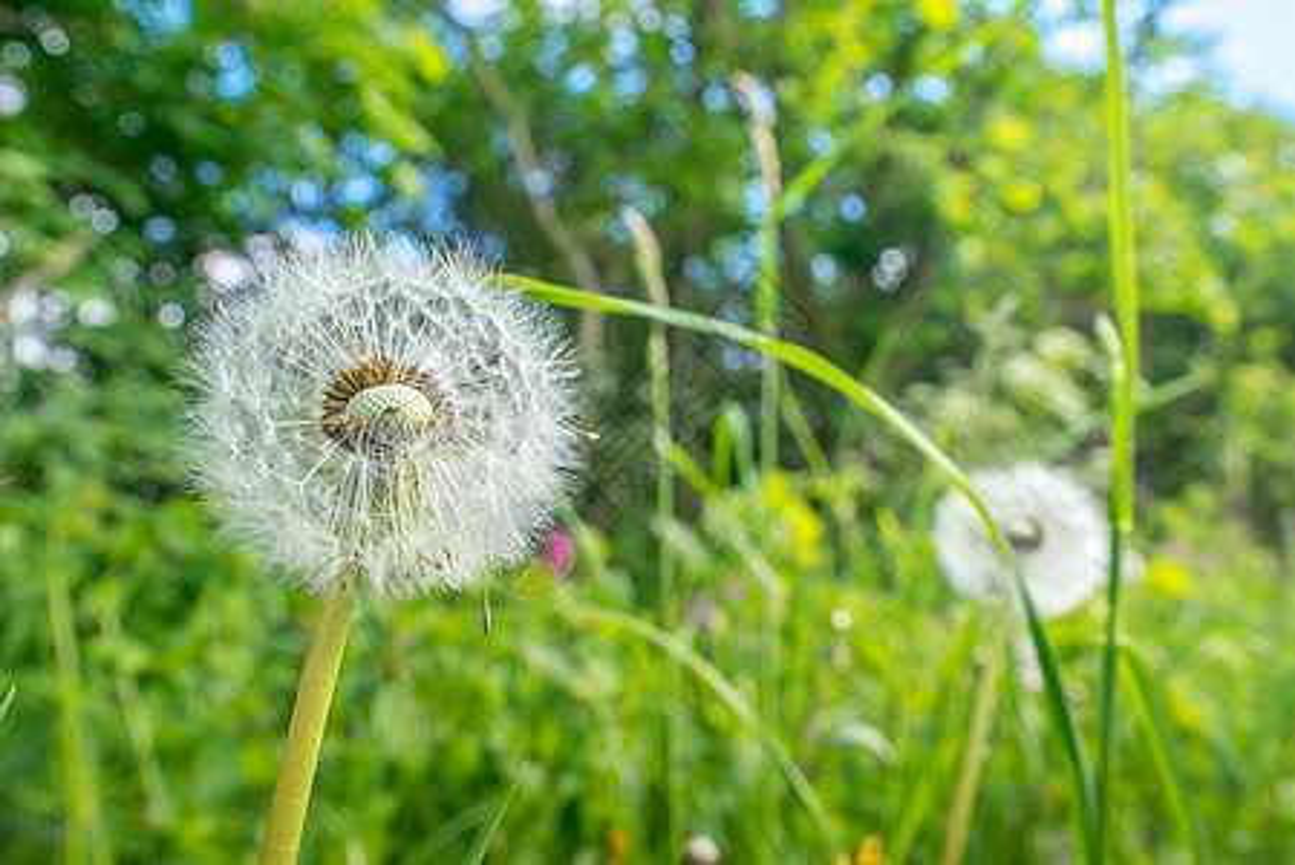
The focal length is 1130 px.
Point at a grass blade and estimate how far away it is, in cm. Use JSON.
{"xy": [915, 442], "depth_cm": 16.6}
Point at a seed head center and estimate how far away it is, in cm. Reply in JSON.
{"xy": [390, 405], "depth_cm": 14.0}
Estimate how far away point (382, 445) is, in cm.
14.1
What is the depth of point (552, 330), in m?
0.165
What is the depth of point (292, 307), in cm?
15.1
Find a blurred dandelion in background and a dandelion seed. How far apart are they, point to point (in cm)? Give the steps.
Blurred dandelion in background: pixel (1033, 537), depth ≈ 32.7 cm
Dandelion seed: pixel (385, 419), depth ≈ 14.1 cm
Gap across the image ≈ 14.9 cm
Depth gap = 32.7 − 14.1 = 18.6 cm
Total distance = √(gap across the image² + depth gap²) = √(14.9² + 18.6²) = 23.8 cm
